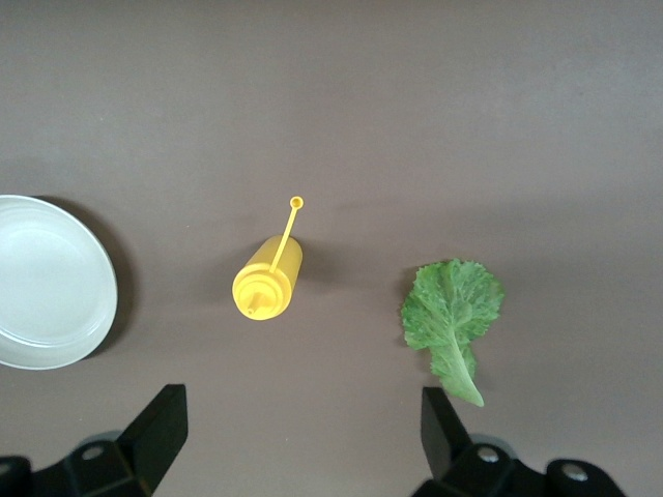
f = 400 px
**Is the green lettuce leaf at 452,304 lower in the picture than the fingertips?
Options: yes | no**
no

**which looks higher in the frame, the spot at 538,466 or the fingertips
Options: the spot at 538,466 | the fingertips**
the fingertips

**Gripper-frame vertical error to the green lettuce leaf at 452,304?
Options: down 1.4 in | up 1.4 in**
down 1.4 in

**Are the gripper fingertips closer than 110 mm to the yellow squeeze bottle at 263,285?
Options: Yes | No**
No

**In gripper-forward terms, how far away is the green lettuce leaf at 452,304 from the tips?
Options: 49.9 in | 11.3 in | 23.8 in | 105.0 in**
11.3 in

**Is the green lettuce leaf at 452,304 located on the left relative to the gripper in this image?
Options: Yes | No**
No

